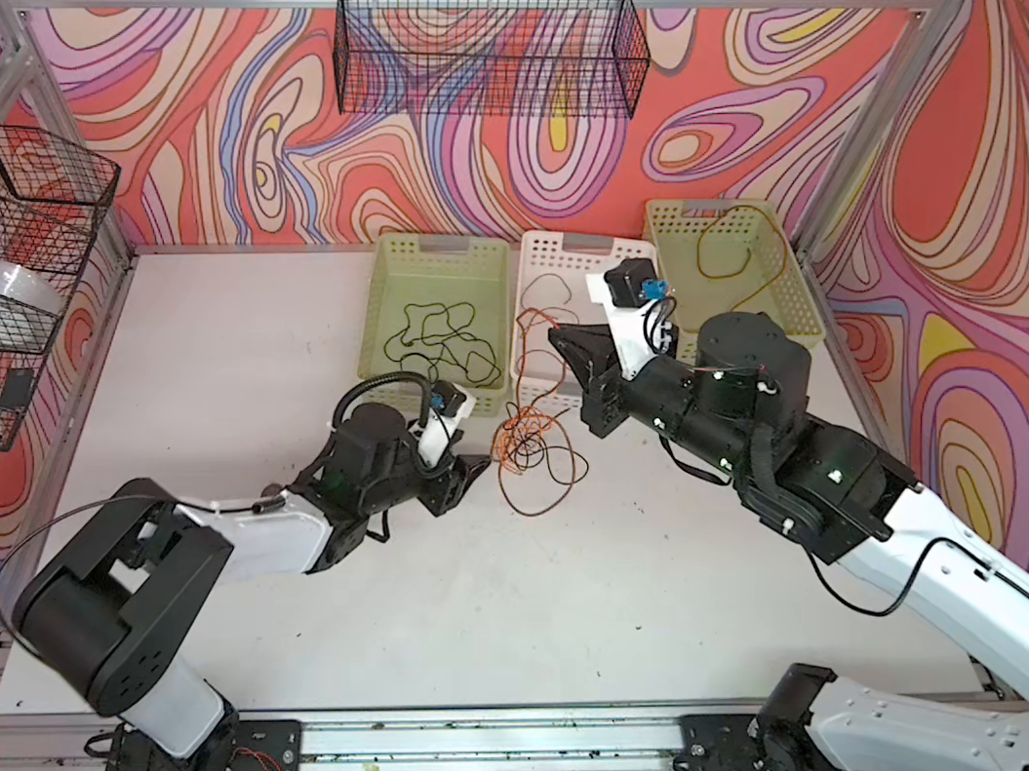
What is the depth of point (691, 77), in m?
1.063
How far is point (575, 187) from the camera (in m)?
1.205
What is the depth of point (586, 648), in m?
0.821
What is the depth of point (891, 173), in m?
1.067
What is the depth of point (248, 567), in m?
0.565
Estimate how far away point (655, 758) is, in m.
0.761
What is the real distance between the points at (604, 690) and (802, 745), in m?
0.210
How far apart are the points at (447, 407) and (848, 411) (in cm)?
64.8
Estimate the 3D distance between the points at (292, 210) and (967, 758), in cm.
107.1
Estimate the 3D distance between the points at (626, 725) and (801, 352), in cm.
52.4
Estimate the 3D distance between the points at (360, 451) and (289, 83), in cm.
61.3
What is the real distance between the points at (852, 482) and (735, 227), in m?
0.850
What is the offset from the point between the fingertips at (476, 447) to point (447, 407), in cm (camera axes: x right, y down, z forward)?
-3.8, -6.4, -11.6
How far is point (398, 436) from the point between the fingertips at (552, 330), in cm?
18.7
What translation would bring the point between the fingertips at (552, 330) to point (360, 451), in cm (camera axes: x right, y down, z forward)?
-18.2, 11.7, 2.5
